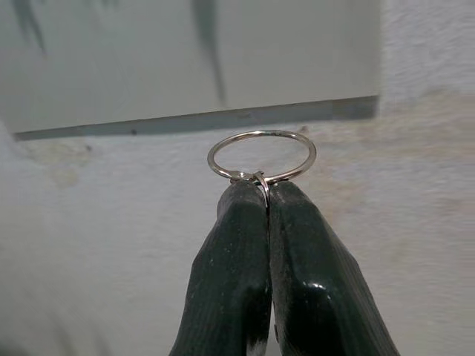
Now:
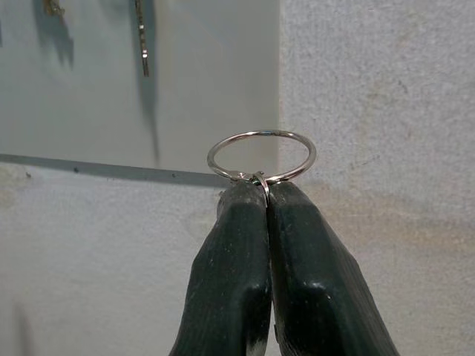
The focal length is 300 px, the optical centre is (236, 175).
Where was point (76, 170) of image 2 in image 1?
[134, 133]
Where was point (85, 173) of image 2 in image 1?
[144, 134]
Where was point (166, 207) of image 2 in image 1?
[237, 158]
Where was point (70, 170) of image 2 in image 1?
[128, 133]
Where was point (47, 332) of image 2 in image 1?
[125, 310]
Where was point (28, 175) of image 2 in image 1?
[88, 147]
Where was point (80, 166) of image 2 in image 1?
[137, 126]
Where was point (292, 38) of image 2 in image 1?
out of view
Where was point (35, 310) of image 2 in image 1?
[111, 289]
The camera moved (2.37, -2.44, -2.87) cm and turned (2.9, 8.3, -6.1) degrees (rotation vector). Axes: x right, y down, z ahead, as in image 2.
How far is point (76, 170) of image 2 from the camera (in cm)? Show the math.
In image 1: (134, 133)
Lens distortion: small
Corrected for the turn = (134, 133) rotated by (-2.9, -8.3, 6.1) degrees = (88, 133)
Disparity in y = 133 - 170 = -37 px
Pixels from centre = 133 - 175 = -42 px
Depth = (focal length × move down - pixels from centre × move ahead) / disparity = (300 × (-2.44) - (-42) × (-2.87)) / (-37) = (-732 - 120.54) / (-37) = -852.54 / (-37) = 23.0 cm
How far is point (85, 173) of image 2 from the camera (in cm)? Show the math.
In image 1: (144, 134)
Lens distortion: small
Corrected for the turn = (144, 134) rotated by (-2.9, -8.3, 6.1) degrees = (99, 135)
Disparity in y = 135 - 173 = -38 px
Pixels from centre = 135 - 175 = -40 px
Depth = (focal length × move down - pixels from centre × move ahead) / disparity = (300 × (-2.44) - (-40) × (-2.87)) / (-38) = (-732 - 114.8) / (-38) = -846.8 / (-38) = 22.3 cm
